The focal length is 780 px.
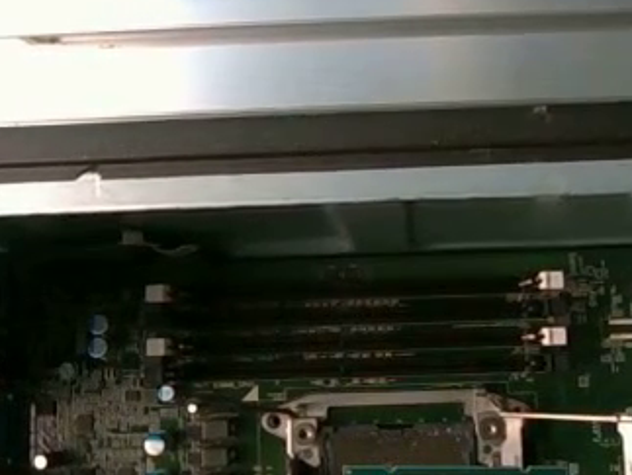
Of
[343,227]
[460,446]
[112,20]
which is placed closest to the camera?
[343,227]

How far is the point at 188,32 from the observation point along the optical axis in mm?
350

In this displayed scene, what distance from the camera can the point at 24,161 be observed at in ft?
0.548

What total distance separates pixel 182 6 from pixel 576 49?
17.3 centimetres

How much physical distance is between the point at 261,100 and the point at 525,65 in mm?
114

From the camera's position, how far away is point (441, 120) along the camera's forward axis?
0.514 feet

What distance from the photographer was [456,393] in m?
0.291

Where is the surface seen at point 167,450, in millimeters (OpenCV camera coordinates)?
(-57, 83, 304)

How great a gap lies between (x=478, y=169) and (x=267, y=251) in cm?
16.2

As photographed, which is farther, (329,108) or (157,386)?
(329,108)

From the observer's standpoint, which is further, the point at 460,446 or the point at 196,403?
the point at 196,403

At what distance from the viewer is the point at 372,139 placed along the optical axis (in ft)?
0.519

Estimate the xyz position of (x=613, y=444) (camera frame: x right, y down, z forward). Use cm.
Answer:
(11.3, 7.9, 28.1)

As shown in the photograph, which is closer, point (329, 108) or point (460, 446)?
point (460, 446)

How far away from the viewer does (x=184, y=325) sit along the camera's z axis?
30.8cm

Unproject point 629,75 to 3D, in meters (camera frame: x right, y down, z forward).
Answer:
(0.133, -0.069, 0.317)

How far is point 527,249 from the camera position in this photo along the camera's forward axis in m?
0.294

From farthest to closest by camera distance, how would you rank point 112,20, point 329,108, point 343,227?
point 112,20
point 329,108
point 343,227

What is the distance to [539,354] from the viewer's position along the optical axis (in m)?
0.285

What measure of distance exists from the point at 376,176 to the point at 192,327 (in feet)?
0.558

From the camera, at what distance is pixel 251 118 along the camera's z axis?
0.163m

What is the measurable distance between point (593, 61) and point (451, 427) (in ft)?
0.541

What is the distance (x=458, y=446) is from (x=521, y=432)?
24mm
